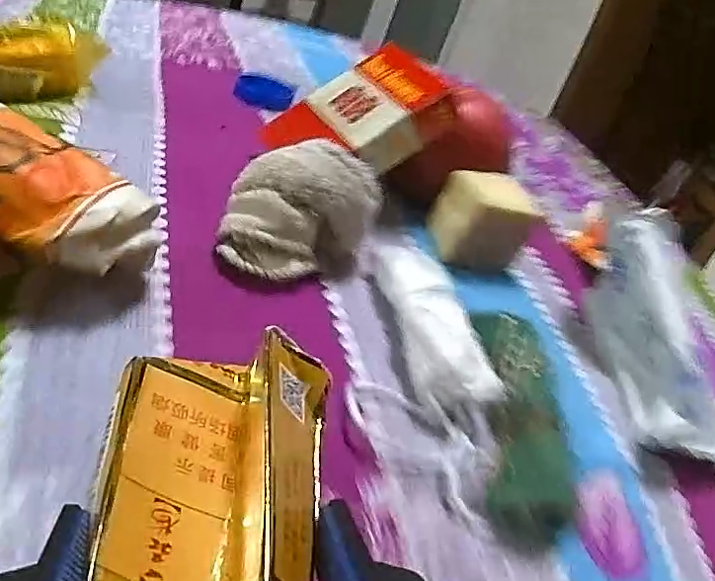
Input: How far is the surface at column 711, row 272 located from the surface at column 28, row 401?
Options: 1091.7 cm | 598.7 cm | 328.3 cm | 180.0 cm
Output: 180.0 cm
Input: For the surface at column 232, row 146 and the surface at column 493, row 452, which is farther from the camera?
Options: the surface at column 493, row 452 | the surface at column 232, row 146
Output: the surface at column 232, row 146
Input: Depth of the surface at column 608, row 5 from the viewer?
Options: 105.9 cm | 193.7 cm | 31.6 cm | 57.9 cm
Output: 193.7 cm
Input: Estimate the distance between the camera and the surface at column 262, row 387.
Options: 6.0 cm | 13.0 cm
Output: 13.0 cm
Input: In terms of distance from the camera, does the surface at column 208, row 304 exceed the surface at column 28, row 401?
Options: No | Yes
Output: Yes
